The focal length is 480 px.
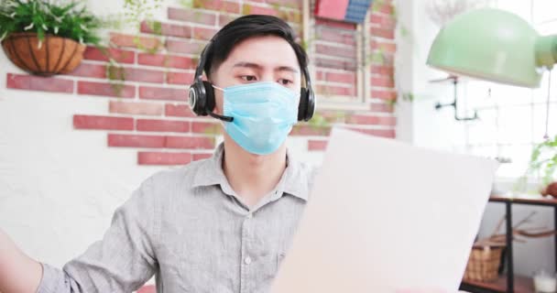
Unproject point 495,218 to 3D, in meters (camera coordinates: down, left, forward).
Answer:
(0.42, -1.25, 2.75)

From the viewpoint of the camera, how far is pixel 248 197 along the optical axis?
1235mm

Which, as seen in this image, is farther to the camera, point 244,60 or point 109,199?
point 109,199

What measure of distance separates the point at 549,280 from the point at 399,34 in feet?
5.13

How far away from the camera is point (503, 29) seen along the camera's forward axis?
2.22ft

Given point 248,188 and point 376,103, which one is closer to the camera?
point 248,188

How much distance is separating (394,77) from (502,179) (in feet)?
2.82

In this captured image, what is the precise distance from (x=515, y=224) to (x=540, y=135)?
512mm

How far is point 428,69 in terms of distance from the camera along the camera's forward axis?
9.50 feet

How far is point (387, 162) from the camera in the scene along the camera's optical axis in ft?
2.09

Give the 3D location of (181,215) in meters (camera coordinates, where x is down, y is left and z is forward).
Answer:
(0.18, 0.25, 1.21)

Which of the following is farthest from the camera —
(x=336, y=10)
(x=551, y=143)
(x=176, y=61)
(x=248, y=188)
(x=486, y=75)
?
(x=336, y=10)

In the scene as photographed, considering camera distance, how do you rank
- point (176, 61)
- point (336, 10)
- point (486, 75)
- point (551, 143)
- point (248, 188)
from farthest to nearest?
point (336, 10) > point (176, 61) > point (551, 143) > point (248, 188) > point (486, 75)

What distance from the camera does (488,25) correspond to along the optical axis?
2.25 feet

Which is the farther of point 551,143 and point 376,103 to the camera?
point 376,103

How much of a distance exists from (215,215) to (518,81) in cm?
77

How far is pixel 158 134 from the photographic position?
214 cm

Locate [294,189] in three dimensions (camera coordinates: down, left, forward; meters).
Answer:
(0.11, -0.04, 1.24)

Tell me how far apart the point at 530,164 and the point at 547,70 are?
6.73 ft

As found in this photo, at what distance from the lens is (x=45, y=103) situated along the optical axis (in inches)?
74.4

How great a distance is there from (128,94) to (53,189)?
1.64ft

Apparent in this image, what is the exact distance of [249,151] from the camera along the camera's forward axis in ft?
4.08

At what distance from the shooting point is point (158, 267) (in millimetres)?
1246
